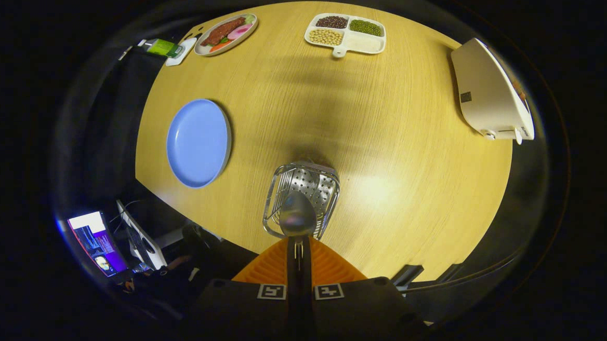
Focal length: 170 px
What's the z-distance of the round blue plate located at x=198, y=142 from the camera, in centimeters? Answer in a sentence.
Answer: The round blue plate located at x=198, y=142 appears at a camera distance of 32.1 cm.
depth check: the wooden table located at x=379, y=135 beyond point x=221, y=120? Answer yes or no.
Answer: No.
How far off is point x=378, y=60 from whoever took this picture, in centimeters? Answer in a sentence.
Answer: The range from the camera to point x=378, y=60 is 22.2 cm.
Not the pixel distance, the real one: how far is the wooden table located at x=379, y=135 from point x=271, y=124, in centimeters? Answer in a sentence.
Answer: The straight-line distance between the wooden table located at x=379, y=135 and point x=271, y=124 is 18.0 cm.
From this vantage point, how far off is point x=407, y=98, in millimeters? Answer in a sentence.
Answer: The camera is separated from point x=407, y=98 by 222 mm.
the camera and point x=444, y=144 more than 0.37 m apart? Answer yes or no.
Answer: No.
